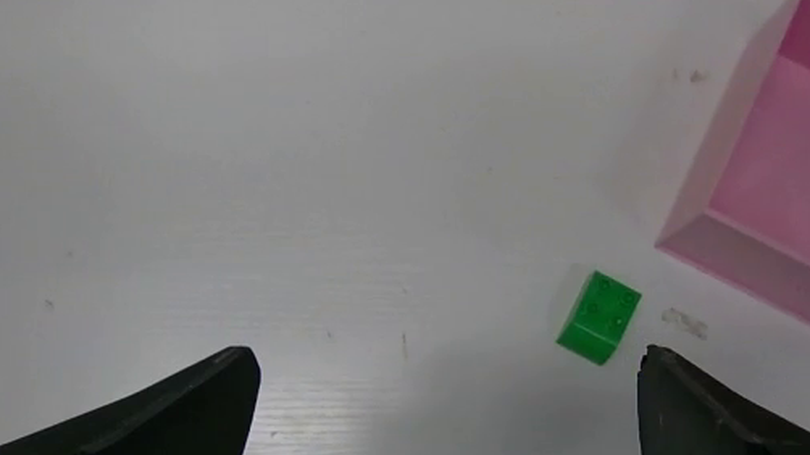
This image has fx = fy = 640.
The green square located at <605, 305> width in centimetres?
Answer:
3.1
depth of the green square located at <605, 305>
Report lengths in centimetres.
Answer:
37.3
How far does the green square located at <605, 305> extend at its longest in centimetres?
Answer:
4.9
